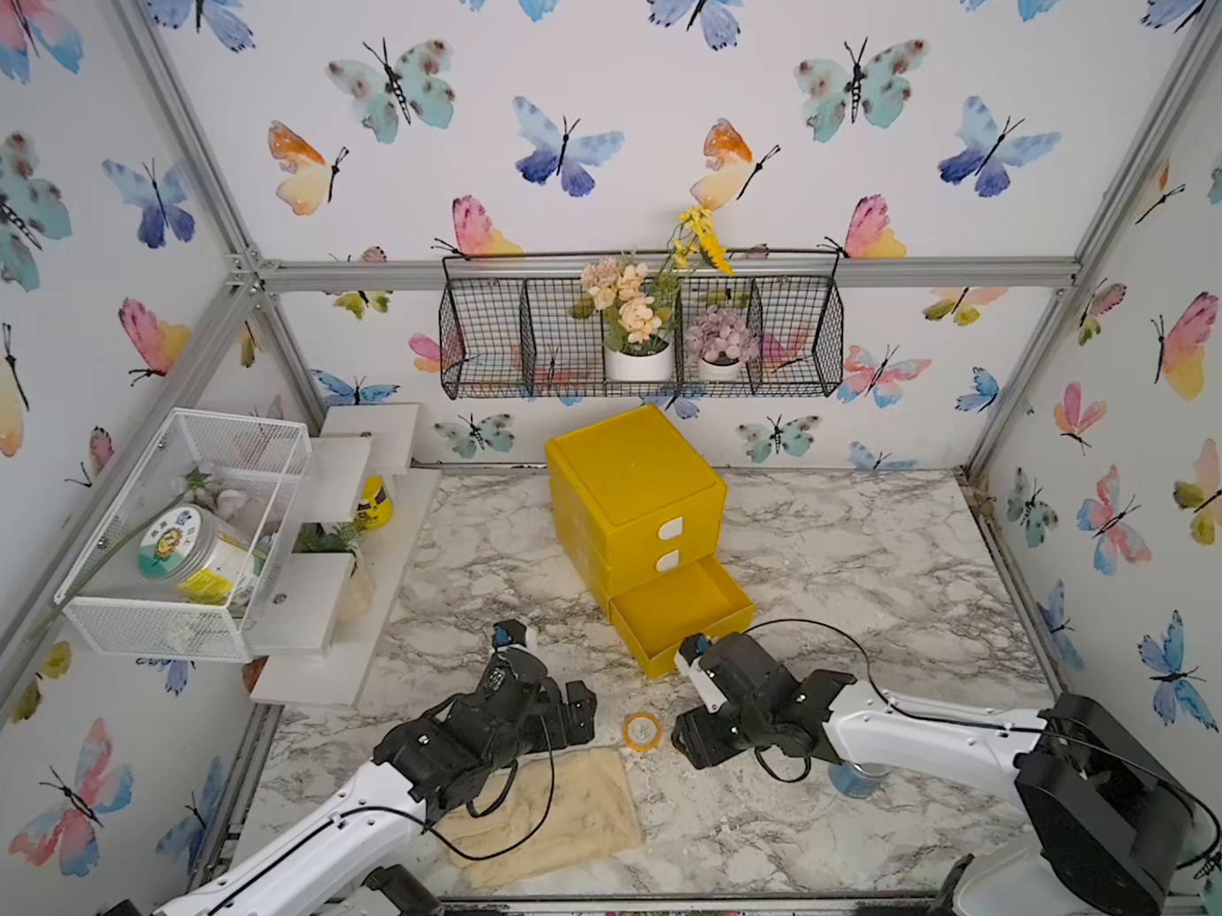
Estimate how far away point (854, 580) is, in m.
1.088
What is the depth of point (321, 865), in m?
0.478
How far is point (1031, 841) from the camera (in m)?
0.540
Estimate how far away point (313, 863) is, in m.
0.478
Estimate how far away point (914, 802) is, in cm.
85.9
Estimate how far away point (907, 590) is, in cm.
107.0
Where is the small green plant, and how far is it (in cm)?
(338, 536), 98.4 cm
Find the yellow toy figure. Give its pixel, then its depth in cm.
(379, 509), 110.0 cm
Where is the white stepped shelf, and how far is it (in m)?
(307, 653), 0.967 m
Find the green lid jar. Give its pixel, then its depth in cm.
(186, 541), 64.0 cm
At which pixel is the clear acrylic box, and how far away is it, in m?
(186, 557), 0.630 m
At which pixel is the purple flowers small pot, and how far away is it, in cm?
(720, 341), 89.0 cm
